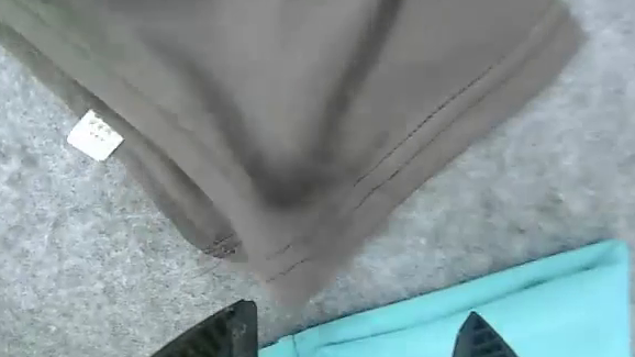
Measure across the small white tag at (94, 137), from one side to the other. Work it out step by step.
True size: about 1.6 cm
Opposite edges: (82, 152), (107, 124)
Apparent size = sqrt((107 - 82)^2 + (152 - 124)^2) = 38 px
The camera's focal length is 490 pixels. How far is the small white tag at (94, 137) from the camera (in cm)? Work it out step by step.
Distance from the camera = focal length * true size / apparent size = 490 * 1.6 / 38 = 20.6 cm
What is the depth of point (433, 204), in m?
0.207
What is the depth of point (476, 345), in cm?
11.2
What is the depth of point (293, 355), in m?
0.219
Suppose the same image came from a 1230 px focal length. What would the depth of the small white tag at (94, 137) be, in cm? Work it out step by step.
Distance from the camera = focal length * true size / apparent size = 1230 * 1.6 / 38 = 51.8 cm
